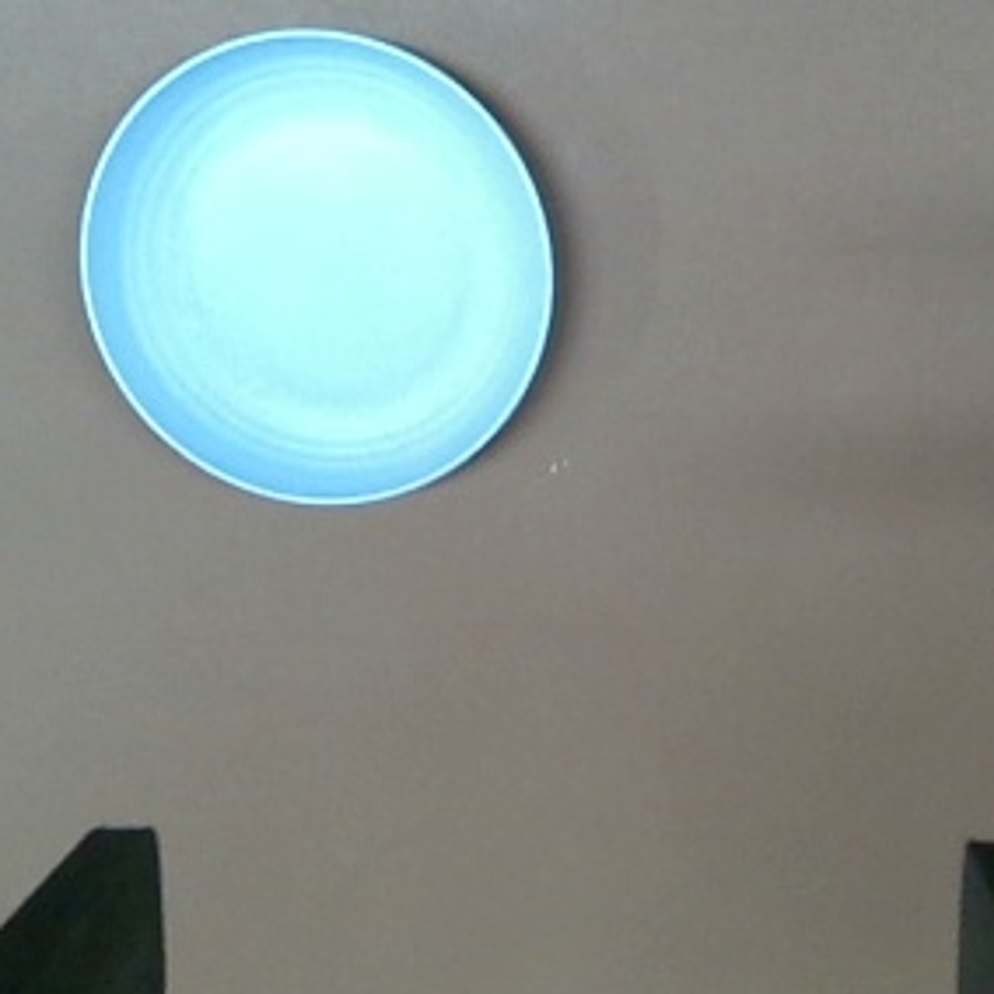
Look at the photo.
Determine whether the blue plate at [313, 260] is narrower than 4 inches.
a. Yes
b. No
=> b. No
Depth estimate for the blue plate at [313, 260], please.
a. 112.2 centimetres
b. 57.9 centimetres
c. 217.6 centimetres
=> b. 57.9 centimetres
